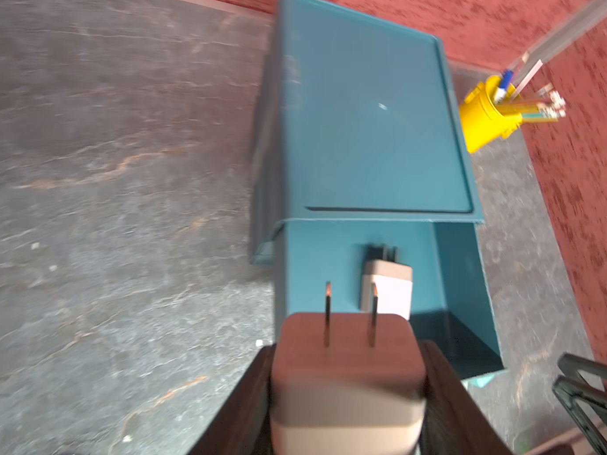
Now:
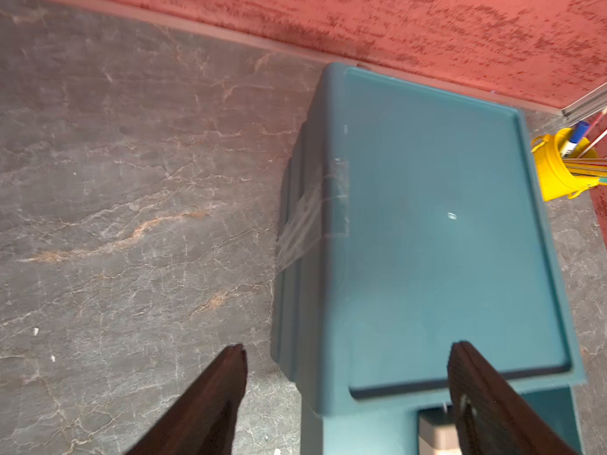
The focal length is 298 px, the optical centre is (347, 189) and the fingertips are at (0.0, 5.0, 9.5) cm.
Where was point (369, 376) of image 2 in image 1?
[320, 201]
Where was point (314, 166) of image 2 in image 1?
[274, 72]
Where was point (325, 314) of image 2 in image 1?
[283, 156]
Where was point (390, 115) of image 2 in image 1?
[333, 33]
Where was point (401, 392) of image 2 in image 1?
[344, 210]
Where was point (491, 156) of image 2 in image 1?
[416, 70]
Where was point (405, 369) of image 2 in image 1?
[347, 199]
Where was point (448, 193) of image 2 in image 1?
[380, 93]
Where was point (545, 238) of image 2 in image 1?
[457, 130]
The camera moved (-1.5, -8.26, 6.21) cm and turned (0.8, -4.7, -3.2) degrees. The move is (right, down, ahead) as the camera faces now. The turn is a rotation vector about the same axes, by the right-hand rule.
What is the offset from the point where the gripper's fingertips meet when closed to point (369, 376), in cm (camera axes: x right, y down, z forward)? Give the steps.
In image 1: (320, 201)
Lens distortion: small
Without the rotation = (320, 201) rotated by (-0.8, 4.7, 3.2) degrees = (344, 204)
Parallax in y = 204 - 376 = -172 px
Pixels from centre = 204 - 189 = 15 px
Depth = (focal length · move down - pixels from centre · move ahead) / parallax = (298 · (-8.26) - 15 · 6.21) / (-172) = (-2461.48 - 93.15) / (-172) = -2554.63 / (-172) = 14.9 cm
Right of the camera ≈ 1.1 cm
Down from the camera ≈ 8.8 cm
From the fingertips = (right, down, depth) - fingertips = (1.1, 8.8, 14.9) - (0.0, 5.0, 9.5) = (1.1, 3.8, 5.4) cm
Between the fingers? no
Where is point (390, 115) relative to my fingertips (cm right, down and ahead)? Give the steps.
In image 1: (333, 33)
Lens distortion: small, but non-square pixels can throw off triangulation
Depth by eye ≈ 21.7 cm
Right of the camera ≈ 3.1 cm
Down from the camera ≈ -5.1 cm
From the fingertips = (right, down, depth) - fingertips = (3.1, -5.1, 21.7) - (0.0, 5.0, 9.5) = (3.1, -10.1, 12.2) cm
Between the fingers? no
